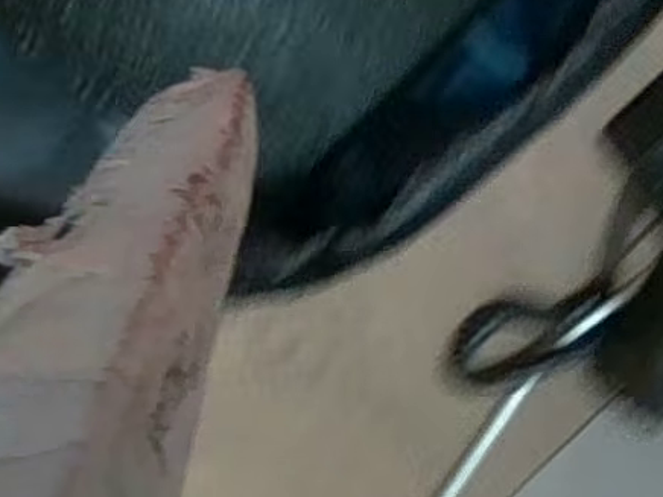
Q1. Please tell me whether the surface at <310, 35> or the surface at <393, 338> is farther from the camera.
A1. the surface at <393, 338>

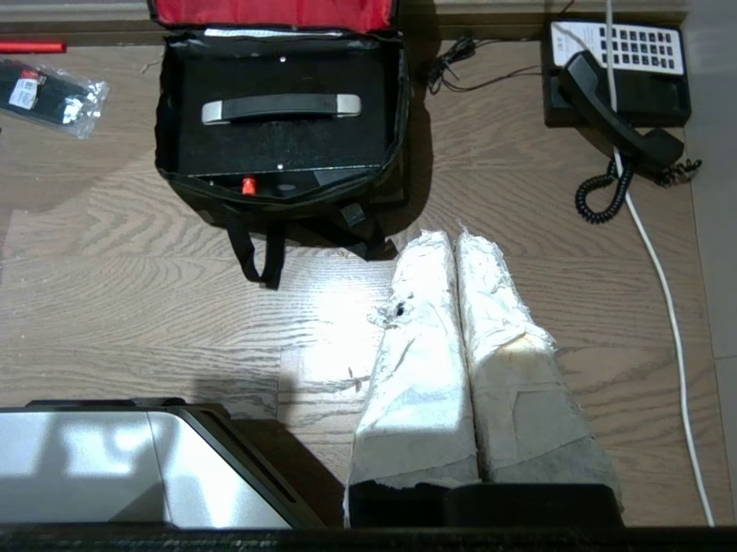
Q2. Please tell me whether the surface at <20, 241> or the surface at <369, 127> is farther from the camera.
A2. the surface at <20, 241>

